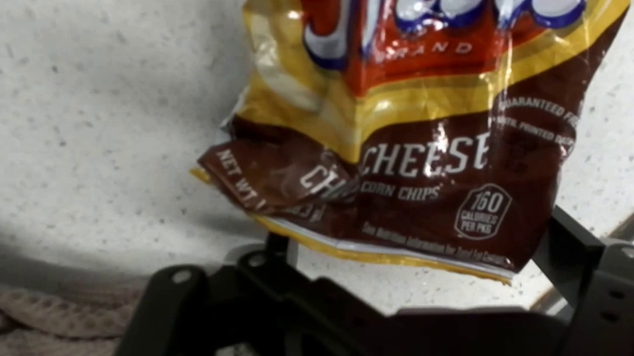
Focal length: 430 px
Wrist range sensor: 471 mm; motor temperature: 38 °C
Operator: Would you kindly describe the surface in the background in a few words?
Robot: A pale, speckled surface
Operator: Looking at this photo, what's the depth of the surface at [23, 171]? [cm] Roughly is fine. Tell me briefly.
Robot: Estimated at 15 cm.
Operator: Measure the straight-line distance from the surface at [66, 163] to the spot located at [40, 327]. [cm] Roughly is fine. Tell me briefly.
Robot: Estimated: 6 cm.
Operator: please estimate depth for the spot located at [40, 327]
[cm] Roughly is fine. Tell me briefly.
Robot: 15 cm or so.
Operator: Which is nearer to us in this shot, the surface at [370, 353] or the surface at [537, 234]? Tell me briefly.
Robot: That's the surface at [370, 353].
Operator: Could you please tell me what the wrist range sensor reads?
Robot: The wrist range sensor reads 471 mm.
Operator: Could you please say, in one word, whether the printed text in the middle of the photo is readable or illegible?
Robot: Readable
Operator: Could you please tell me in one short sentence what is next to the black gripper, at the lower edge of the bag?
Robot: The bottom edge of the corn chips bag is next to the black gripper's fingers.
